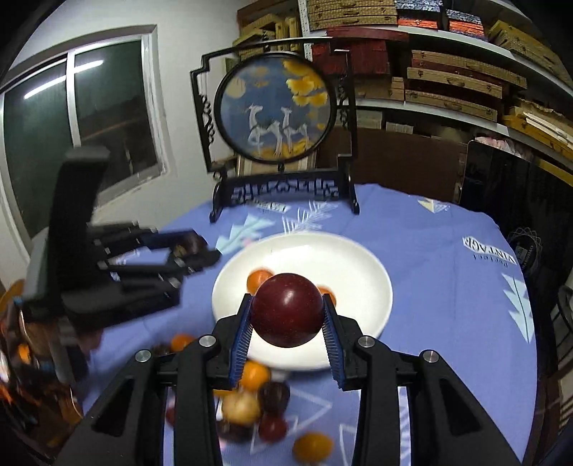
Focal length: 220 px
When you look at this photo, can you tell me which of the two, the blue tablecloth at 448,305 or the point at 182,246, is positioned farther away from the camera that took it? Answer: the blue tablecloth at 448,305
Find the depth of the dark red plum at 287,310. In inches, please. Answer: about 3.8 in
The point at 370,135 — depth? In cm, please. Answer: about 105.4 cm
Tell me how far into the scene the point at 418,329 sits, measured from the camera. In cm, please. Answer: about 24.9 cm
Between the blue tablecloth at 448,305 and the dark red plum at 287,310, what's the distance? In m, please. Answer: about 0.309 m
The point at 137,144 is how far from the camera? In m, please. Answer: about 1.087 m
